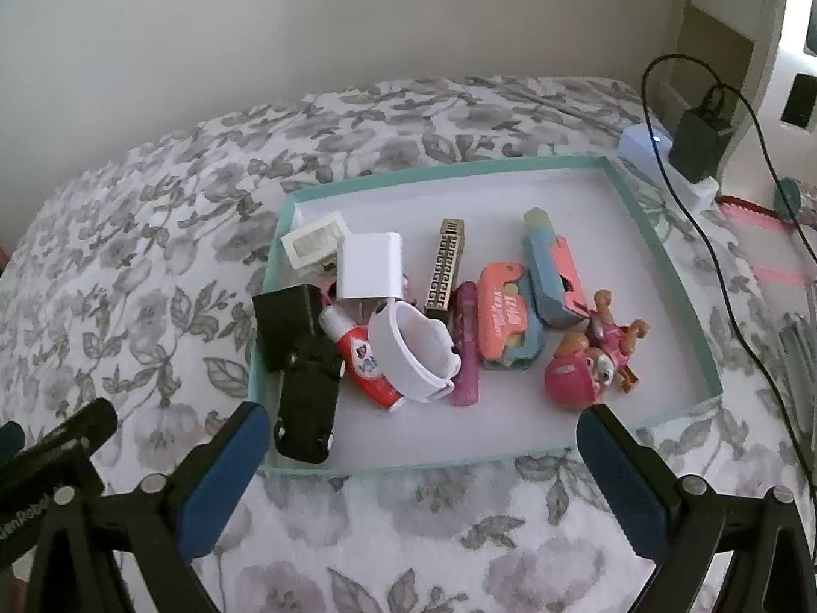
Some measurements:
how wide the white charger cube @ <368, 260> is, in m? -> Somewhere near 0.042 meters.
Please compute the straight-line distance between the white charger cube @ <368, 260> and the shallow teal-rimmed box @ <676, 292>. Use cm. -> It's about 22.0 centimeters.
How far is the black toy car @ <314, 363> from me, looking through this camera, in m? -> Close to 0.210 meters.
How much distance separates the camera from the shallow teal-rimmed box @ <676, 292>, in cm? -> About 22.4 centimeters from the camera.
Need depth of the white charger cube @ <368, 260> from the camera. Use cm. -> Approximately 23.2 centimeters.
